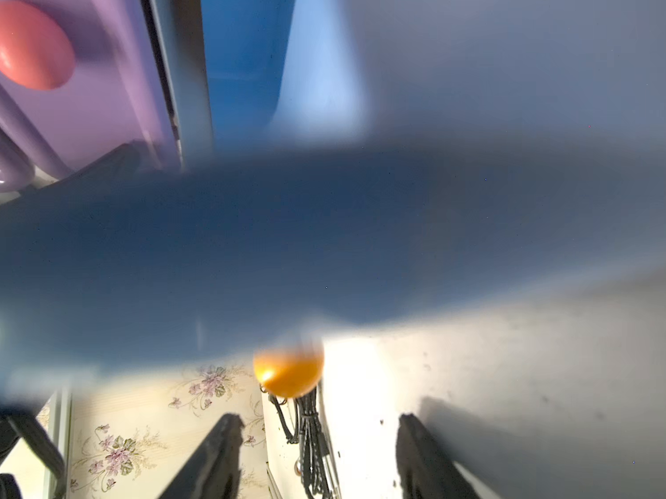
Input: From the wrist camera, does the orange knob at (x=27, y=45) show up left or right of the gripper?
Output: left
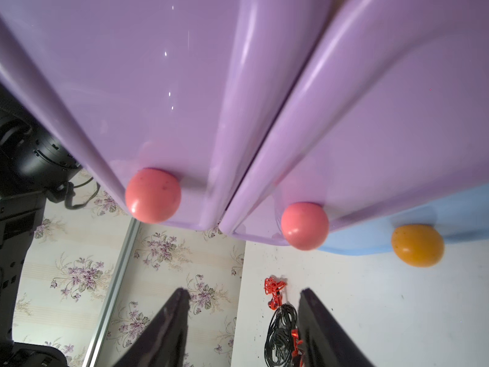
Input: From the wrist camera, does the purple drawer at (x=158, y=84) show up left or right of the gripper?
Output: left
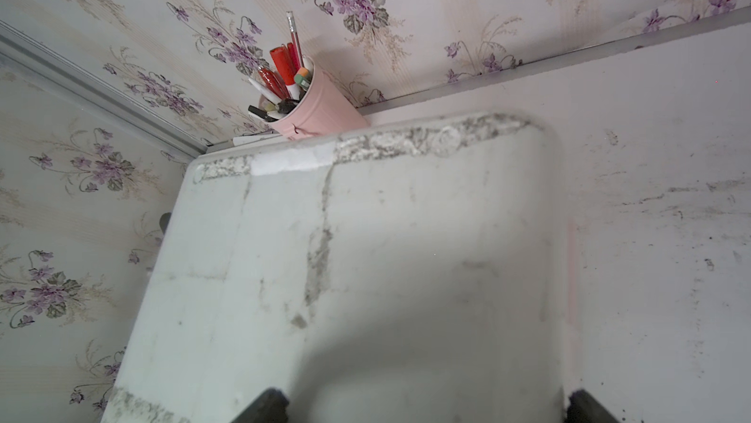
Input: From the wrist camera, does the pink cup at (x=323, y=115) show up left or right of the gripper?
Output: left
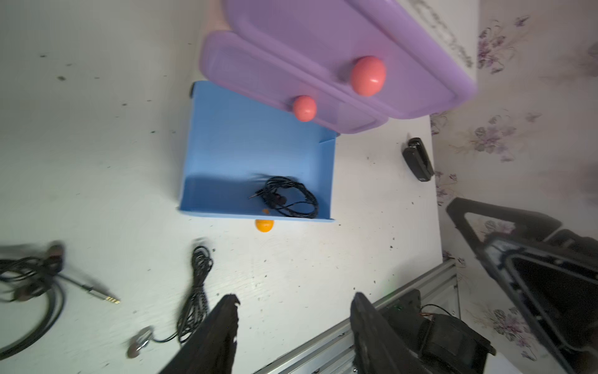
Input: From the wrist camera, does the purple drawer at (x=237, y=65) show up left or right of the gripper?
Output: left
